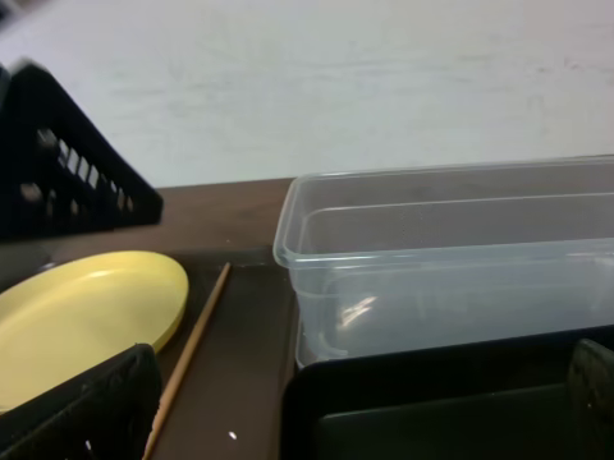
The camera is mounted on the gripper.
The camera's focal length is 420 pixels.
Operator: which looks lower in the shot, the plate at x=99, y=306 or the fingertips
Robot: the fingertips
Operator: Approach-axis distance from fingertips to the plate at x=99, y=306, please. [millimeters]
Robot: 240
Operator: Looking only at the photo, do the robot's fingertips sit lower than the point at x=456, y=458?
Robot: no
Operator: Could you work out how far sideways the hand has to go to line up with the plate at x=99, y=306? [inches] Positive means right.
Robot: -9.3
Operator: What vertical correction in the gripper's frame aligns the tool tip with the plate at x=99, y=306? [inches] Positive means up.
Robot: -5.9
